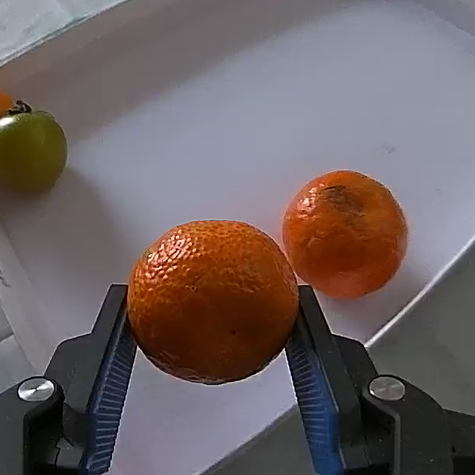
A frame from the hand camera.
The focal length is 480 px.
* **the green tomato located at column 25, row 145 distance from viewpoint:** 0.185 metres.
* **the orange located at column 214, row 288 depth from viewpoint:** 0.098 metres.
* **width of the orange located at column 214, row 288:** 0.038 metres.
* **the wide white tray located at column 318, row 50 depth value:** 0.247 metres.
